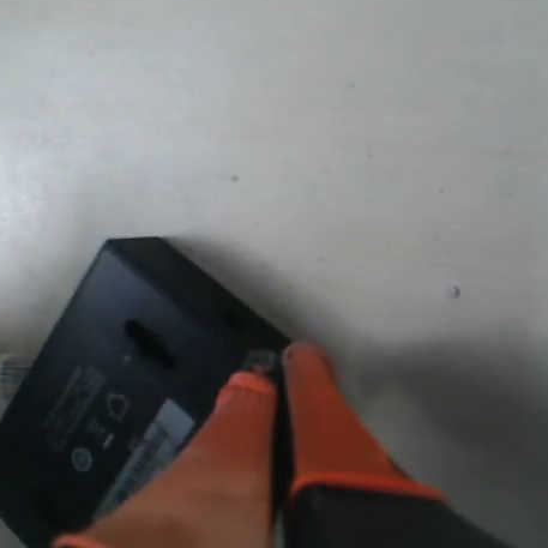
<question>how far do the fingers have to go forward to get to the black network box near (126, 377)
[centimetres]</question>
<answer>1.5</answer>
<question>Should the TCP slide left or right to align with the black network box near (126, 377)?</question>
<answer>left</answer>
